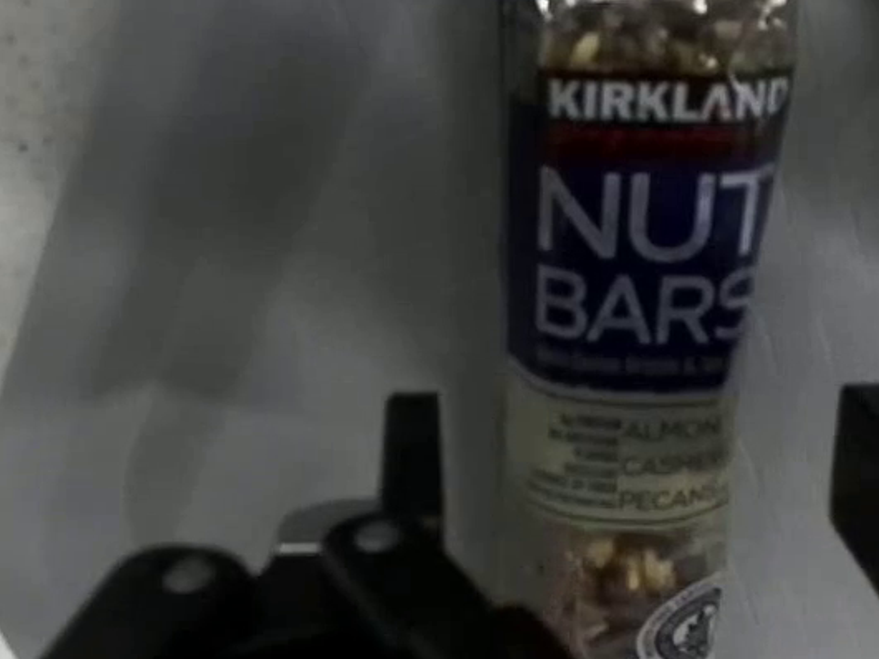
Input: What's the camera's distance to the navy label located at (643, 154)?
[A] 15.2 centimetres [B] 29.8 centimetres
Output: A
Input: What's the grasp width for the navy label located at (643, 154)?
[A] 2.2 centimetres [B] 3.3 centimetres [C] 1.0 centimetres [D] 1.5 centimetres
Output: B
